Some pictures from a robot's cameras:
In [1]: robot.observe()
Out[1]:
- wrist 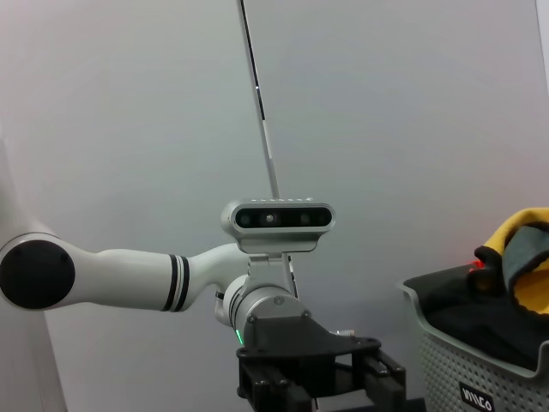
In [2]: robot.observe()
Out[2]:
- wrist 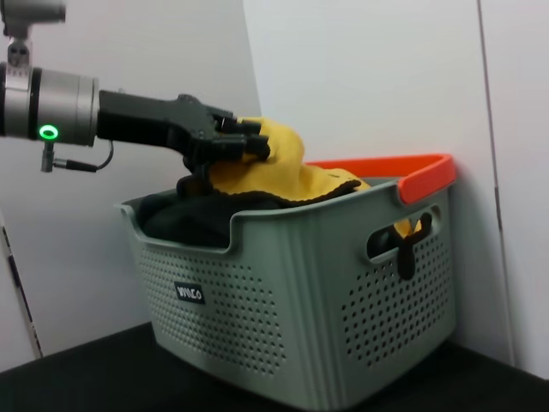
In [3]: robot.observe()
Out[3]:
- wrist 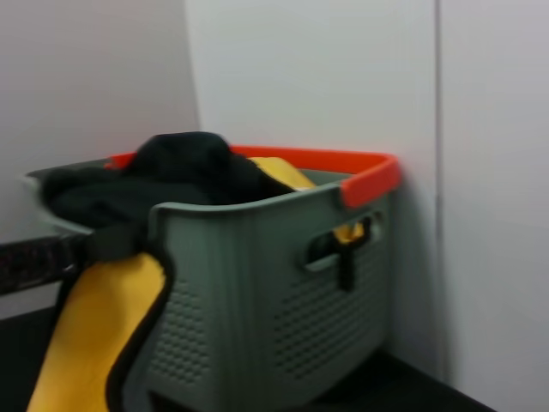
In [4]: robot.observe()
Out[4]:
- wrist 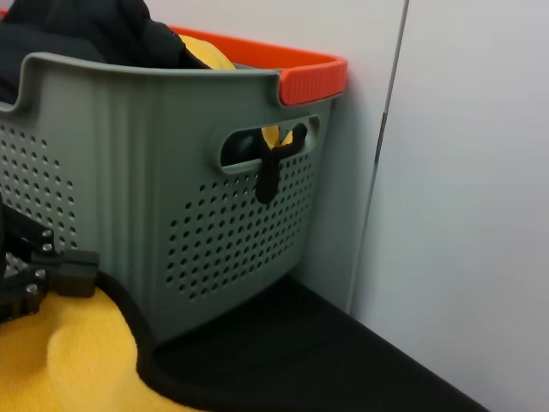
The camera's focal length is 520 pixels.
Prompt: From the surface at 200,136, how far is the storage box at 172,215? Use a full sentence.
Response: Taking depth into account, the surface at 200,136 and the storage box at 172,215 are 5.2 centimeters apart.

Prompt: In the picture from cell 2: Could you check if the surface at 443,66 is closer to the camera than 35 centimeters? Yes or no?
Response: No.

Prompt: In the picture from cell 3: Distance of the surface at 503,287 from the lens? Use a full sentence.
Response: The surface at 503,287 has a depth from the camera of 47.8 centimeters.

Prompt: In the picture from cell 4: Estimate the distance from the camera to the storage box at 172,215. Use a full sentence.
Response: Looking through the camera, the storage box at 172,215 is about 32.0 centimeters away.

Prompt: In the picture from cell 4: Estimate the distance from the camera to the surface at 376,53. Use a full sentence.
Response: The surface at 376,53 lies at roughly 43.7 centimeters from the camera.

